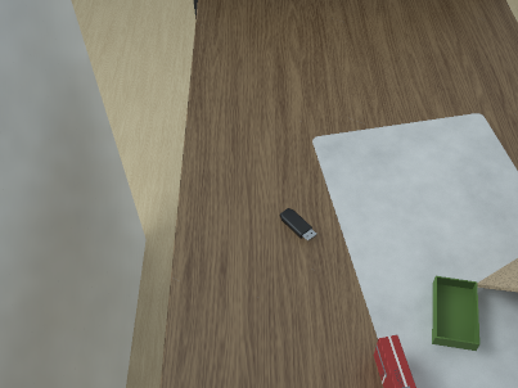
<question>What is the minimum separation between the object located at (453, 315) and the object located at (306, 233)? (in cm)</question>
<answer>13.5 centimeters</answer>
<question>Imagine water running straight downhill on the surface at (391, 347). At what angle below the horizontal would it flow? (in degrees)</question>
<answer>1 deg</answer>
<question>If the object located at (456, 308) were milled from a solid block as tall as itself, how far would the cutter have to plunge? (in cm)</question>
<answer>1.3 centimeters</answer>
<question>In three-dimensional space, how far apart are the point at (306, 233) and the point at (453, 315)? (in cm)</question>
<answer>17.7 centimeters</answer>
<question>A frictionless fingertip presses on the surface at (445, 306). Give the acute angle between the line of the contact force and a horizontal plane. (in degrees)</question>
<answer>90 deg</answer>
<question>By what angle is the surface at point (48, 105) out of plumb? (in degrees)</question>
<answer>0 deg</answer>
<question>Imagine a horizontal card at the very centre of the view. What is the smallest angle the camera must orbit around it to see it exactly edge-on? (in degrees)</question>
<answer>51 deg</answer>
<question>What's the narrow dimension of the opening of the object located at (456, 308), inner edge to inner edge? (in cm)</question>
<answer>4.0 centimeters</answer>
